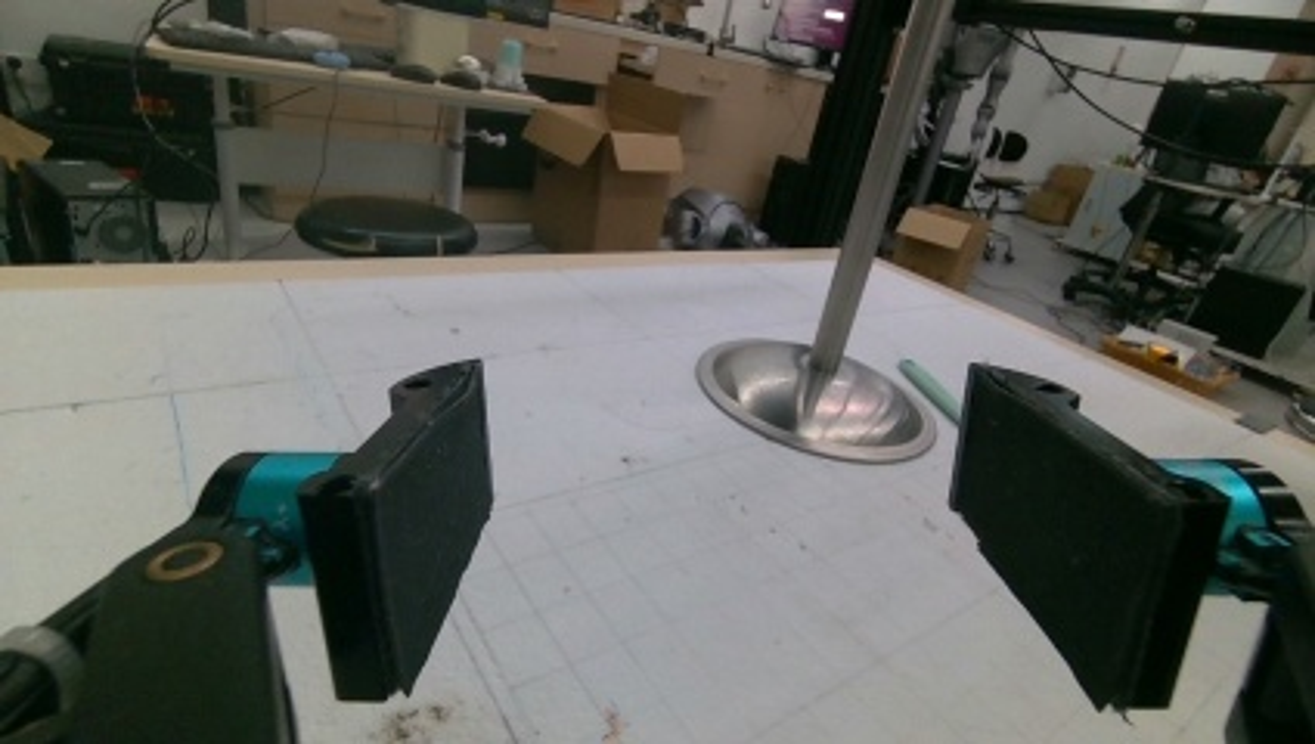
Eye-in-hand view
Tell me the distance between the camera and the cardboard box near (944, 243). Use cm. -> 286.3cm.
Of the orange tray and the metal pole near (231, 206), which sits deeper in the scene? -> The orange tray.
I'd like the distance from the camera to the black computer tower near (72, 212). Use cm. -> 135.8cm.
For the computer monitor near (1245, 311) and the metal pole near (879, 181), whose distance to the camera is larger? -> The computer monitor.
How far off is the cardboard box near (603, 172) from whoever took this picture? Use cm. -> 230.7cm.
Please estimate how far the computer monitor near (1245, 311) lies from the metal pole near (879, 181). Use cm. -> 327.5cm.
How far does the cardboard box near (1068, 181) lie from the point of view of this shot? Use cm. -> 405.8cm.
